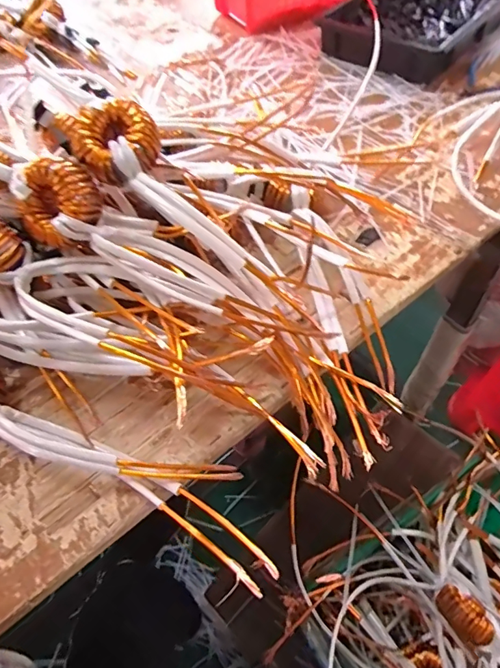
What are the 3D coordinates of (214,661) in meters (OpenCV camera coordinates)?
(-0.068, 0.638, 0.894)

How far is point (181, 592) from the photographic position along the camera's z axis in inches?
29.20

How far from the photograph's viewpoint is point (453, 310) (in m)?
0.782

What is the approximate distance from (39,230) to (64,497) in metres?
0.242

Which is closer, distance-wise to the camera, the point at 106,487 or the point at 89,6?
the point at 106,487

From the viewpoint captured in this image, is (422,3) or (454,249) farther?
(422,3)

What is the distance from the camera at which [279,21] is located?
91.8cm

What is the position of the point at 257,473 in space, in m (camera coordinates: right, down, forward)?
(0.019, 0.334, 1.108)

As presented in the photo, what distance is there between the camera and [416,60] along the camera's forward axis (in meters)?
0.717

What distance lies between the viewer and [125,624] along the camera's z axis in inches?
27.88

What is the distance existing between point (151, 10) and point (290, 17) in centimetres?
32.8

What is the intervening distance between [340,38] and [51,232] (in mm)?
652

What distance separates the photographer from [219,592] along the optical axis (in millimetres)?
853

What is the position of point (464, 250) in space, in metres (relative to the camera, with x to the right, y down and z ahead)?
(0.249, -0.096, 0.547)

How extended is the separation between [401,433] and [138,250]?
2.576ft

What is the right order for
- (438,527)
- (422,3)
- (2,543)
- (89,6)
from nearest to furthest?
(2,543), (438,527), (422,3), (89,6)

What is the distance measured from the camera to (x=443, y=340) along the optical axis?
2.765 feet

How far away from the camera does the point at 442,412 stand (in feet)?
4.053

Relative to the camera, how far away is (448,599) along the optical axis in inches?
24.89

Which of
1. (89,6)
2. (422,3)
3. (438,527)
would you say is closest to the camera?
(438,527)

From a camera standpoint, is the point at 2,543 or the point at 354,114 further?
the point at 354,114

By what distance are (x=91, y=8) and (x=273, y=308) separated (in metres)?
0.979

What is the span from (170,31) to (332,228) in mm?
658
